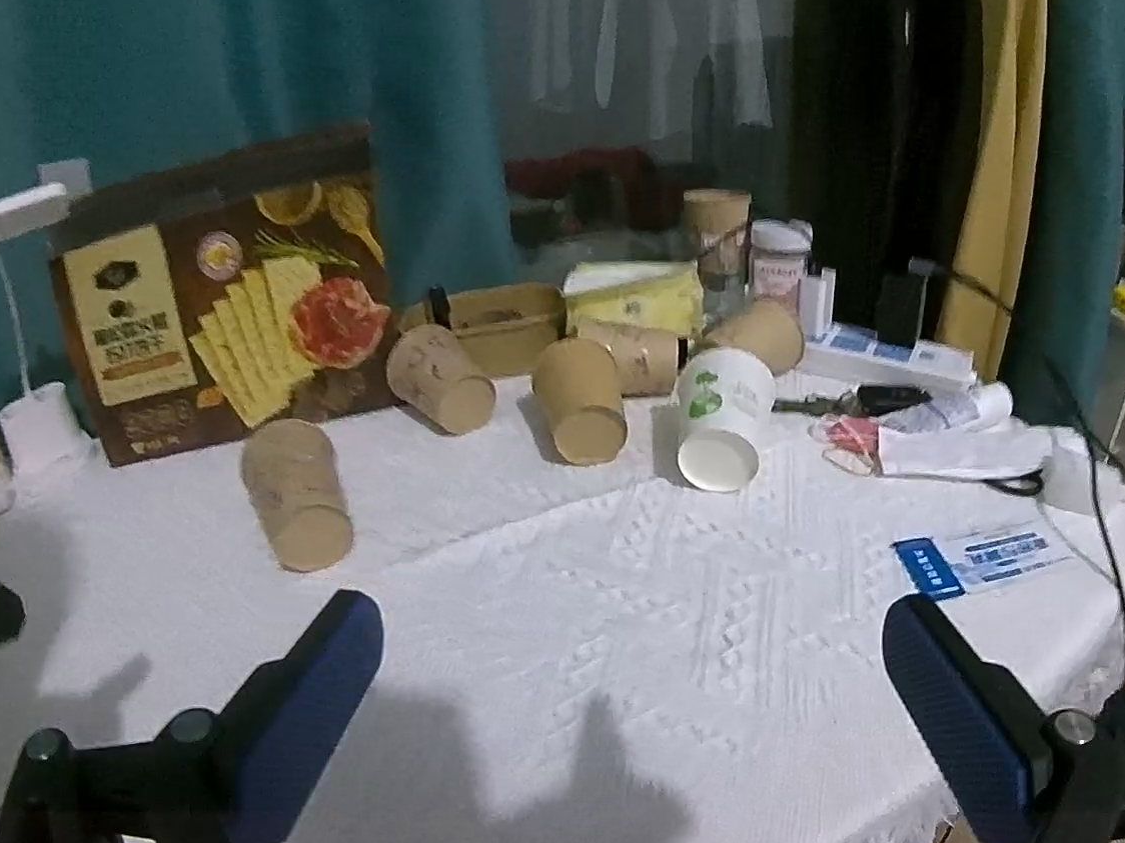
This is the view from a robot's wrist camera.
Stitching this image onto the right end of a panorama, would the cracker box at x=221, y=291 sit nearer the stitch line than the far edge?
Yes
Trimming one side off the image so that the part of the cracker box at x=221, y=291 is cut out, which side goes, the left or right?
Left
